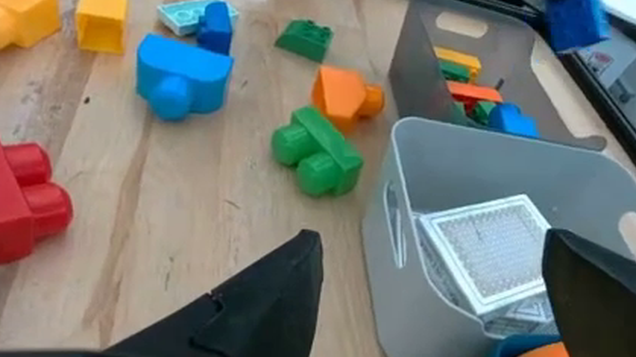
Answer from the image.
Question: Could you tell me whether the green brick near (311, 148) would fit into a gap 0.1 meters wide?
Answer: yes

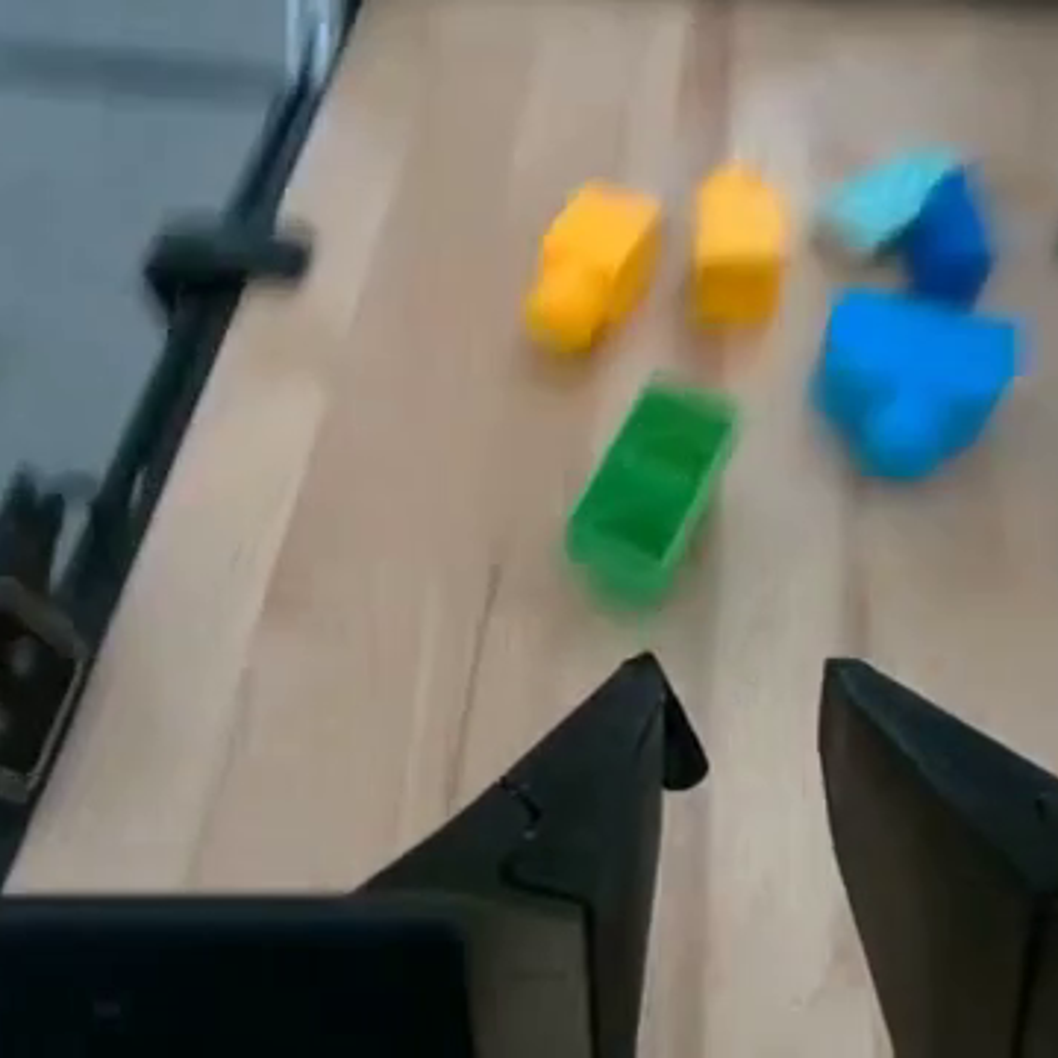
Question: Could you tell me whether the blue brick near (915, 371) would fit into a gap 0.03 meters wide?
Answer: no

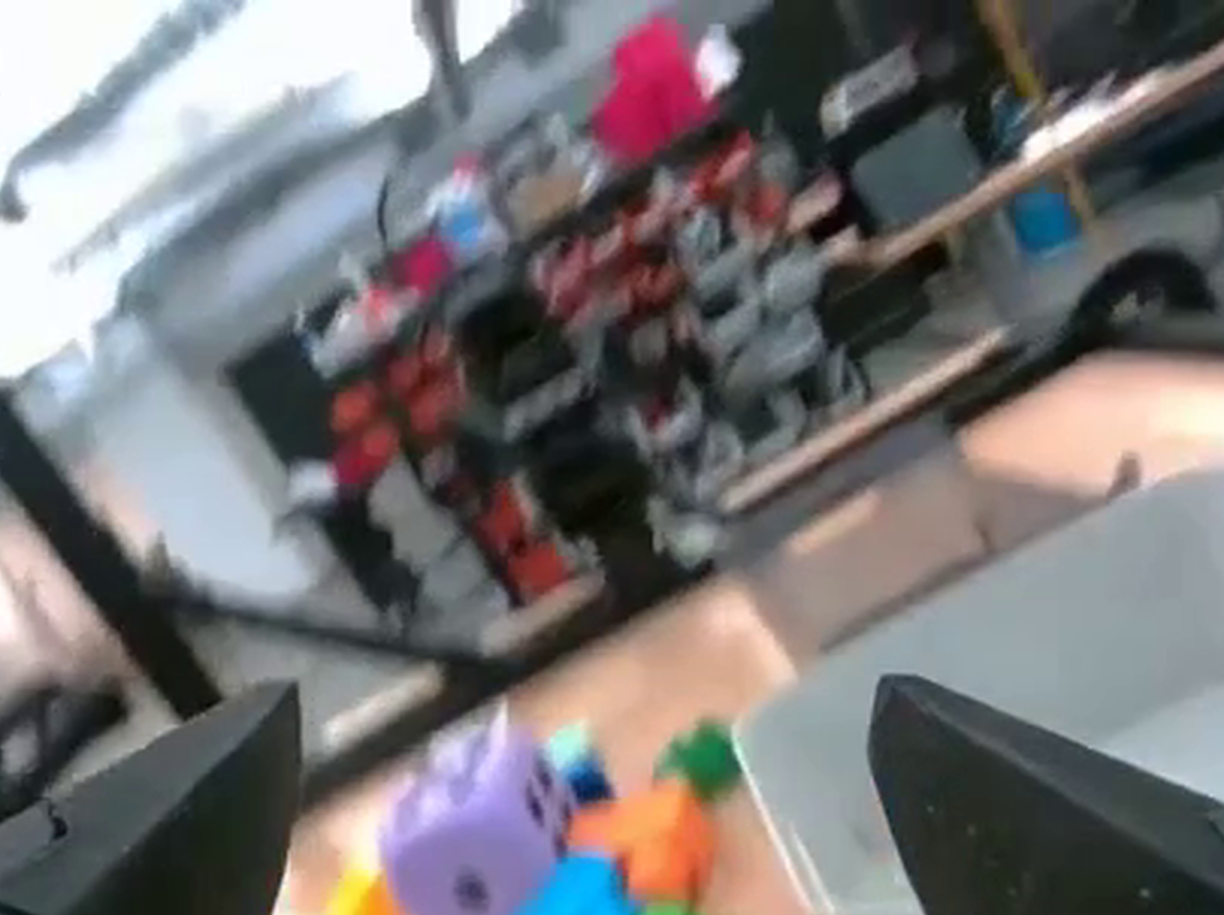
Question: Could you tell me whether the orange dotted cube near (648, 828) would fit into a gap 0.1 meters wide?
Answer: yes

